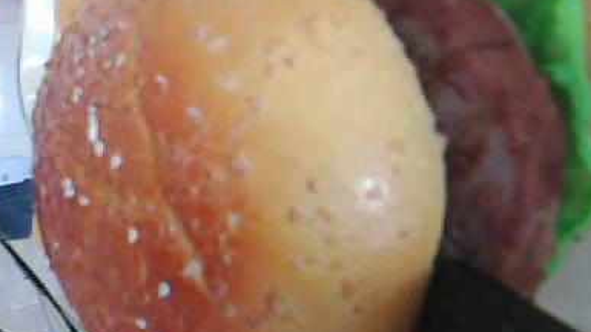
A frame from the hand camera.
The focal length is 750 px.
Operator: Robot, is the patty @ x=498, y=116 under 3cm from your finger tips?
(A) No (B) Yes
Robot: (A) No
